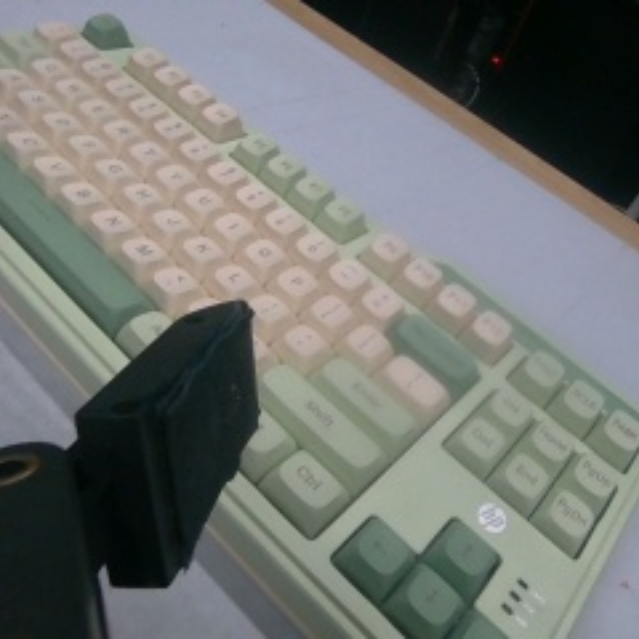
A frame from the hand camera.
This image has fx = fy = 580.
in the frame, does the Ctrl key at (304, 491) sit left or right of the green space bar?
=> right
Direction check: does moving the Ctrl key to the keyboard at (424, 507) mean going left or right in the image?
=> right
If the Ctrl key is your reference, is the green space bar up or down in this image?
=> up
Vertically in the image, from the green space bar to the keyboard at (424, 507): up or down?
=> down
